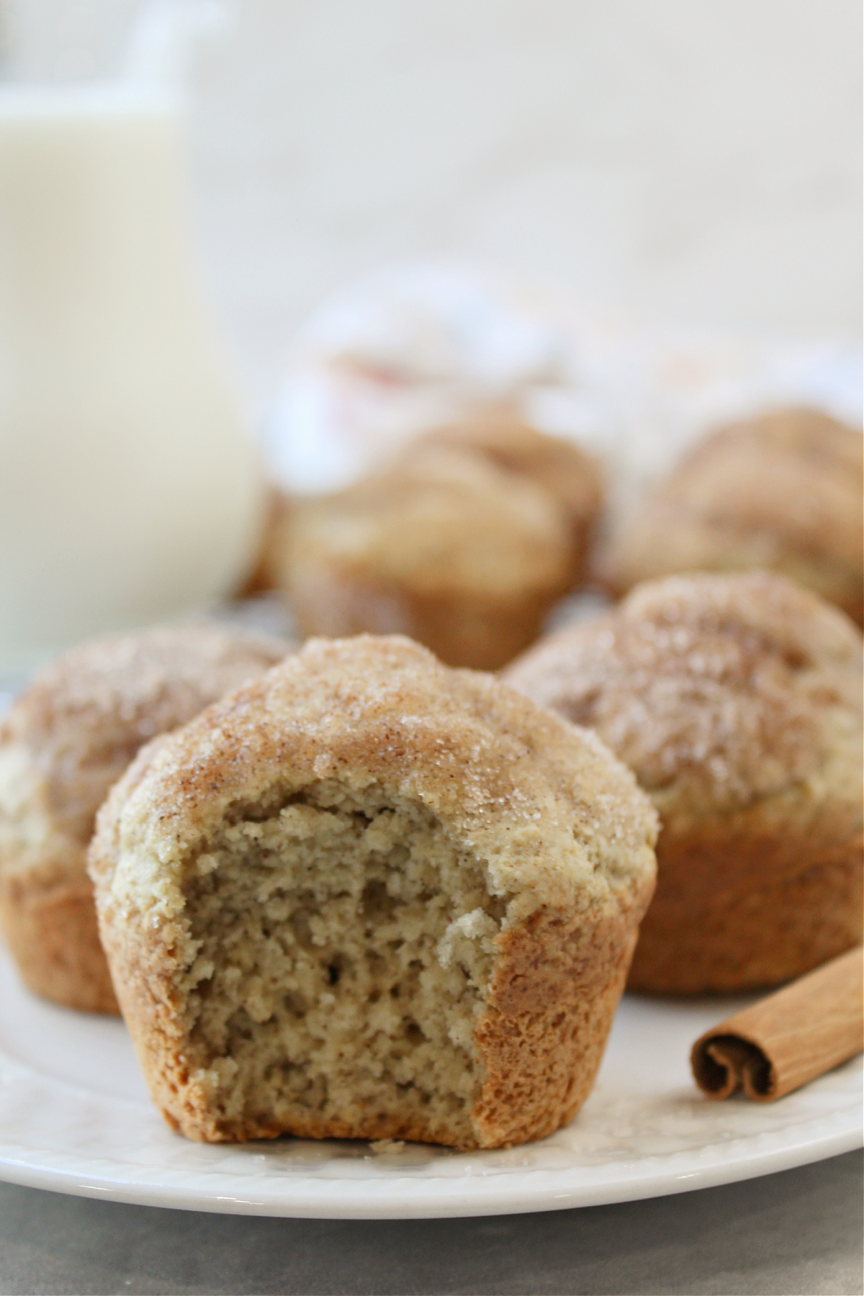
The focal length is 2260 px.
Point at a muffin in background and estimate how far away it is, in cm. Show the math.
Position in the image: (432, 557)
Edges: (281, 557), (569, 555)
Size in pixels = √((569 - 281)² + (557 - 555)²) = 288 px
True size ≈ 6.5 cm
Depth = focal length × true size / size in pixels = 2260 × 6.5 / 288 = 51.0 cm
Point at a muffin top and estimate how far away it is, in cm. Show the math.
Position in the image: (394, 752)
Edges: (134, 767), (646, 798)
Size in pixels = √((646 - 134)² + (798 - 767)²) = 513 px
True size ≈ 6.6 cm
Depth = focal length × true size / size in pixels = 2260 × 6.6 / 513 = 29.1 cm
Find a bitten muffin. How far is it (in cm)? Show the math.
Position in the image: (374, 903)
Edges: (101, 927), (653, 880)
Size in pixels = √((653 - 101)² + (927 - 880)²) = 554 px
True size ≈ 7.2 cm
Depth = focal length × true size / size in pixels = 2260 × 7.2 / 554 = 29.4 cm
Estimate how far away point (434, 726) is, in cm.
29.0
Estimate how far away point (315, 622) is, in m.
0.523
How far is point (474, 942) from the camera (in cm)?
28.7
